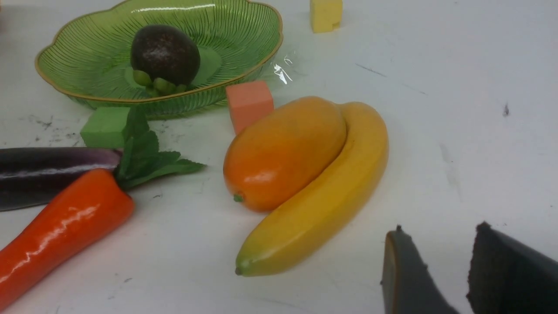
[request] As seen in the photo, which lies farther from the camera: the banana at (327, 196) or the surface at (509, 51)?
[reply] the surface at (509, 51)
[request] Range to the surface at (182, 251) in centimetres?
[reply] 25.8 cm
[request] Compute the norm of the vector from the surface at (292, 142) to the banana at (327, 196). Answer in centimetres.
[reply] 4.1 cm
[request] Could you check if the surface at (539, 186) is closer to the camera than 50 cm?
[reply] yes
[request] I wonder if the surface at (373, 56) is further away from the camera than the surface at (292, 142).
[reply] yes
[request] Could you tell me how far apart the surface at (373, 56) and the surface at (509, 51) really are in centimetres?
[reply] 14.4 cm
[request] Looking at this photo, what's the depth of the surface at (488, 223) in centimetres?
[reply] 26.2 cm
